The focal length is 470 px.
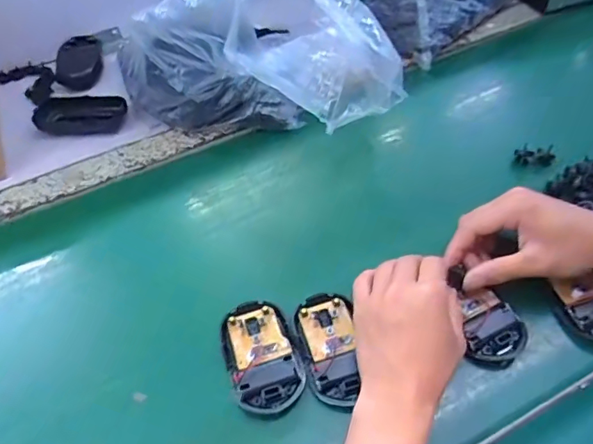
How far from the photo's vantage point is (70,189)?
529mm

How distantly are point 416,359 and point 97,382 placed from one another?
36.5 cm

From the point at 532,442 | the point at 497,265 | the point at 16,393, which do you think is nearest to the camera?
the point at 532,442

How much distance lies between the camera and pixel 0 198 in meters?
0.525

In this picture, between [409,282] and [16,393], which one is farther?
[16,393]

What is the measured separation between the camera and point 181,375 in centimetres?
54.3

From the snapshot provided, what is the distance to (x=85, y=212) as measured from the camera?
500 mm

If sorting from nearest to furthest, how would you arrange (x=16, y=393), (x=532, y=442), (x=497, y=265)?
(x=532, y=442) < (x=497, y=265) < (x=16, y=393)

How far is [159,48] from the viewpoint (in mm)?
497

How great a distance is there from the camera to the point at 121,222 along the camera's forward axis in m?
0.510

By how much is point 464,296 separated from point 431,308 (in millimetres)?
87

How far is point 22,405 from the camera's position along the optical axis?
489 mm

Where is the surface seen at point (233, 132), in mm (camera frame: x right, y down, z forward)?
(-76, -108, 568)

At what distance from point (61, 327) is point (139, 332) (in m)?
0.079

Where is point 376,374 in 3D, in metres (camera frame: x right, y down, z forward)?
(0.055, 0.105, 0.326)

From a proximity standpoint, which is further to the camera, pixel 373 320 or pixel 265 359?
pixel 265 359

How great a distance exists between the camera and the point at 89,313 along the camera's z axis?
512 mm

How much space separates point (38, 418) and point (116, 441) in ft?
0.274

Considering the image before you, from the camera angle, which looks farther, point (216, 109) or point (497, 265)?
point (216, 109)

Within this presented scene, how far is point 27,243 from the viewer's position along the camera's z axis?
491mm

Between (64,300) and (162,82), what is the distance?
25.5 centimetres

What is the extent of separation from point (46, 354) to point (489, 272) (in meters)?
0.448

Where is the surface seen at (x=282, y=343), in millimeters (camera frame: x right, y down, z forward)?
(-12, 102, 397)
